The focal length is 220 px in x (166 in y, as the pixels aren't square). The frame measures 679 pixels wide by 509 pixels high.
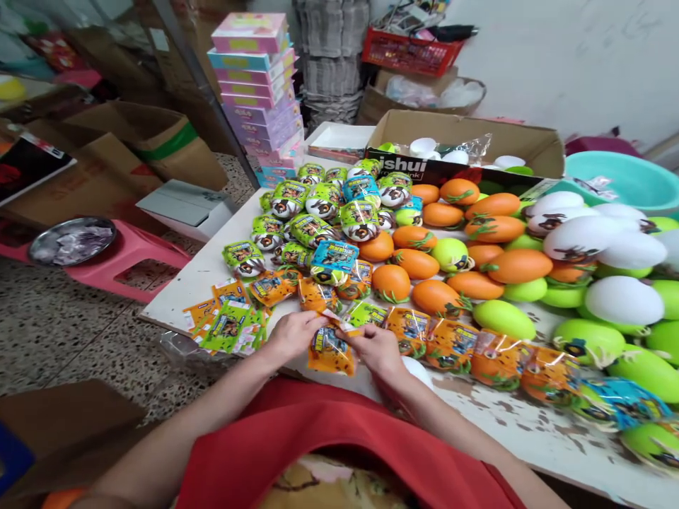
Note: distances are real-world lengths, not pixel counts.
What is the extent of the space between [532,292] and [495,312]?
11.2 cm

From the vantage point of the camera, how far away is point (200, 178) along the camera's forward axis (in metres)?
1.455

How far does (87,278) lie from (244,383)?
1.066m

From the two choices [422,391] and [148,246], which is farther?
[148,246]

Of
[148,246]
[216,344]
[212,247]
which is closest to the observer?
[216,344]

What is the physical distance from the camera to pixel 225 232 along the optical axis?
690mm

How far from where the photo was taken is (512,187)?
28.69 inches

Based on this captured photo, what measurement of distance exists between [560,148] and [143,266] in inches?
84.18

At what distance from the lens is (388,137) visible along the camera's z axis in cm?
83.7

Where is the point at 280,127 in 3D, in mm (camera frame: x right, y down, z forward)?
(-152, -432, 545)

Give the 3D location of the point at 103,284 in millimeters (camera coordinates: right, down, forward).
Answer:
(-988, 169, 870)

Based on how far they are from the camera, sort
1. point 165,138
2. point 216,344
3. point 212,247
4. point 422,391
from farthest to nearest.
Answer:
1. point 165,138
2. point 212,247
3. point 216,344
4. point 422,391

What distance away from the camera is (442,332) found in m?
0.468

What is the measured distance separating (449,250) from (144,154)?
1.566m

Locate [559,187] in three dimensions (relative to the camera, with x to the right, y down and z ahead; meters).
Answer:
(0.639, -0.261, 0.671)

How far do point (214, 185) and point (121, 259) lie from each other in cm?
106.4

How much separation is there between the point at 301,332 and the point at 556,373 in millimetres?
487

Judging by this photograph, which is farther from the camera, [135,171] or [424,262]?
[135,171]

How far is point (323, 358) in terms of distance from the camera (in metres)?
0.353

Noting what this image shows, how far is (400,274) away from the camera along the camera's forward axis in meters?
0.528

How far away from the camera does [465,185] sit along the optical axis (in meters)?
0.614

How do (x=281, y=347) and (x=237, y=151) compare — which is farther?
(x=237, y=151)

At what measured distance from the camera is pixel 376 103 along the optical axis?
1.303 m
